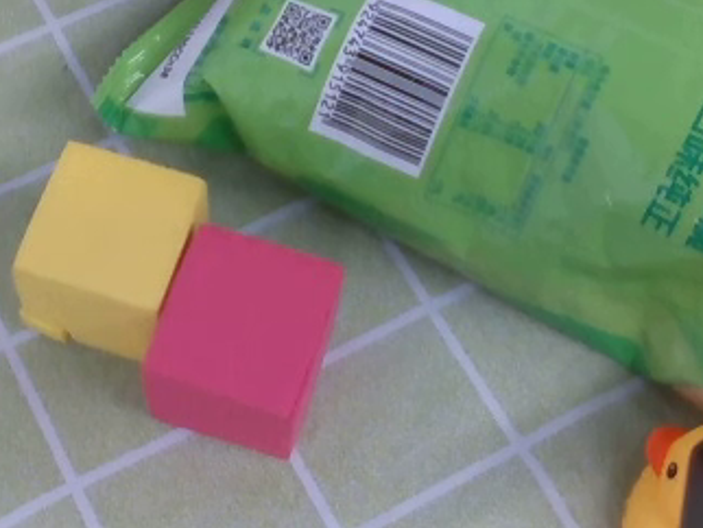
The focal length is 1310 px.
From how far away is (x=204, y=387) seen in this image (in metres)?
0.290

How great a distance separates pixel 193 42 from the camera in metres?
0.329

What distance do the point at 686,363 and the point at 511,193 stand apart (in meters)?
0.058

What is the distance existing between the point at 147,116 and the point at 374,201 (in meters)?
0.063

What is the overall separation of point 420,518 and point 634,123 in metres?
0.105

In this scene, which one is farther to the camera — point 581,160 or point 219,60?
point 219,60

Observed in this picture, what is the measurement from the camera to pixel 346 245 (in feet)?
1.143

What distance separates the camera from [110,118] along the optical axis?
1.102ft

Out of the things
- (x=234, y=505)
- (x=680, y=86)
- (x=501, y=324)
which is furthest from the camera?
(x=501, y=324)

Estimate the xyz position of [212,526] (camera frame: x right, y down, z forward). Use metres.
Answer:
(-0.033, 0.062, 0.314)

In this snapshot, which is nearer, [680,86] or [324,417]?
[680,86]

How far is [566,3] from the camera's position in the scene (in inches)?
11.89

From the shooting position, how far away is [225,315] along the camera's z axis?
0.973 feet

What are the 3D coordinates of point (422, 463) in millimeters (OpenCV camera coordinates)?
(17, 48, 325)

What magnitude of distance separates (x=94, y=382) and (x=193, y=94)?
76 millimetres

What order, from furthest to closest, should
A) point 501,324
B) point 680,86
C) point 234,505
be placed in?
point 501,324, point 234,505, point 680,86

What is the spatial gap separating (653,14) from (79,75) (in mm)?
159

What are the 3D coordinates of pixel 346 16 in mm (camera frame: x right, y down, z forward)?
(-1, -59, 313)

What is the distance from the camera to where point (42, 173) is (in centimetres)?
35.1

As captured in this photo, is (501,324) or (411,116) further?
(501,324)

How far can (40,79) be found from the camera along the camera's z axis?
1.196 feet

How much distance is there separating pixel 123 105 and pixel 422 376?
0.338 feet

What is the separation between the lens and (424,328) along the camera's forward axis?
340 mm
